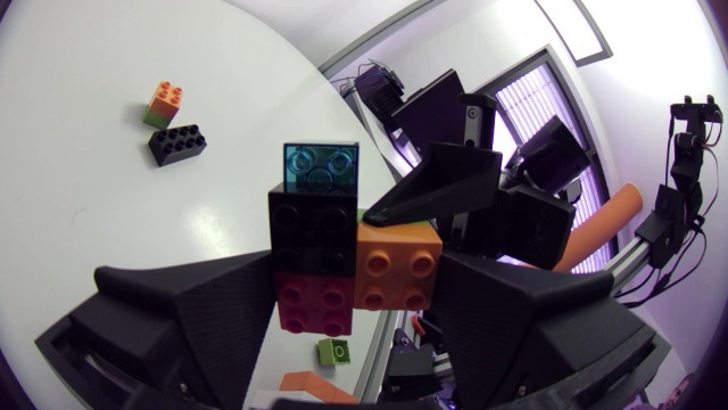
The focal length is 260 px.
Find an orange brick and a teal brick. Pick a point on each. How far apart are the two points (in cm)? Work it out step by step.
Orange brick: at (398, 264), depth ~ 9.6 cm
Teal brick: at (321, 173), depth ~ 10.0 cm
Difference in the image plane ~ 4.6 cm
Depth difference = 10.0 - 9.6 = 0.4 cm
Distance = sqrt(difference in the image plane**2 + depth difference**2) = sqrt(4.6**2 + 0.4**2) = 4.6 cm
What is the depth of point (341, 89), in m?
1.610
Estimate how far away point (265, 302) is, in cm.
9.0
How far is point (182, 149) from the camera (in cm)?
22.3
